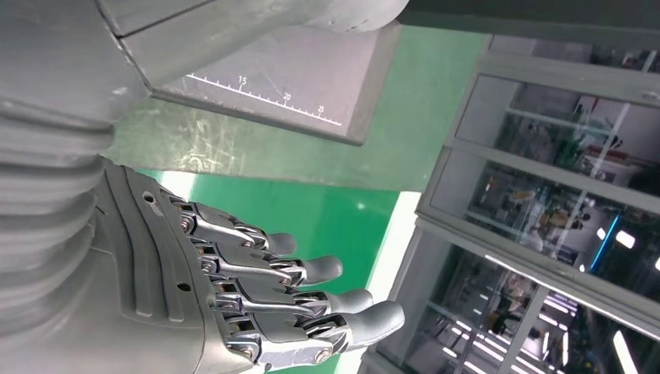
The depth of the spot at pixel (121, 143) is 9.2 inches.
